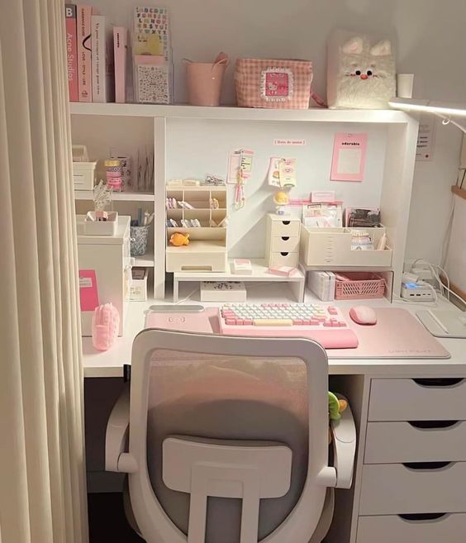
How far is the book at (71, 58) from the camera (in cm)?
203.7
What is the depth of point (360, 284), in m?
2.35
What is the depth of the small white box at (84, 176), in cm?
214.6
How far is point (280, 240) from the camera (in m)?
2.36
